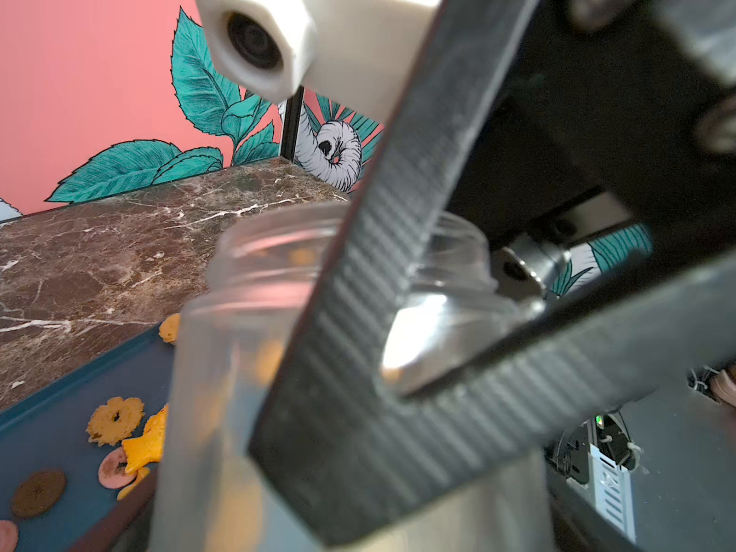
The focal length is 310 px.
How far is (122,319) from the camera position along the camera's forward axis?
1.175 ft

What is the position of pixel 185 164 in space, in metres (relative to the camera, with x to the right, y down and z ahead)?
(-0.400, -0.228, 0.649)

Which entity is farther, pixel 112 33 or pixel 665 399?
pixel 665 399

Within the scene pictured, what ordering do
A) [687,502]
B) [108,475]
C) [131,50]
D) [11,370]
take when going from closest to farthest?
[108,475] < [11,370] < [687,502] < [131,50]

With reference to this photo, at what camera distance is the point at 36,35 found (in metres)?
0.380

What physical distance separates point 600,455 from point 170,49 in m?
0.893

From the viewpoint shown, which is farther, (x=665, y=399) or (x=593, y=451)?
(x=665, y=399)

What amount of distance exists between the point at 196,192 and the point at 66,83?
0.229 m

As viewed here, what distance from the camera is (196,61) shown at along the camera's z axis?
0.573m

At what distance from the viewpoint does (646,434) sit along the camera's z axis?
47.9cm

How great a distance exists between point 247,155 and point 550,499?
87.0 centimetres

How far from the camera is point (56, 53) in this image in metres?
0.404

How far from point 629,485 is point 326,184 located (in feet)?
2.400

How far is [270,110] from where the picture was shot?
785 millimetres

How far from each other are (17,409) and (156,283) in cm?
18.5

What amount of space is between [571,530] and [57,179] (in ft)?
2.311

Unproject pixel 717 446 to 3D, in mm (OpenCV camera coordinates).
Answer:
(522, 239, 504)

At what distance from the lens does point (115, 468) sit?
0.833 ft

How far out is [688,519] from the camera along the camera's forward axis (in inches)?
15.64

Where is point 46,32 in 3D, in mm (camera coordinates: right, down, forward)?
(-439, -312, 387)

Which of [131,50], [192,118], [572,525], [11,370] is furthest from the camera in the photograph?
[192,118]

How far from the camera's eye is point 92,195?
1.713 ft

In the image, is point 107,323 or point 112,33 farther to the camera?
point 112,33
